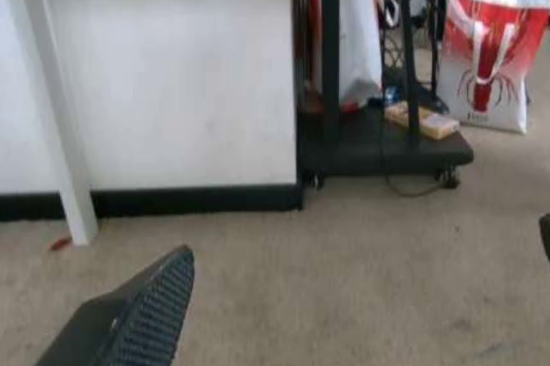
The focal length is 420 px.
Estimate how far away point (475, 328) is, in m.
0.657
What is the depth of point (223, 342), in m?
0.631
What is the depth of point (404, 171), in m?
1.052
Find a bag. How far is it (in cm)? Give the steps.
Pixel: (493, 32)
Edge pixels: (442, 49), (528, 67)
Apparent size = sqrt((528 - 442)**2 + (67 - 49)**2) = 88 px
Physical size ~ 25.1 cm
Distance = focal length * physical size / apparent size = 420 * 25.1 / 88 = 119.8 cm
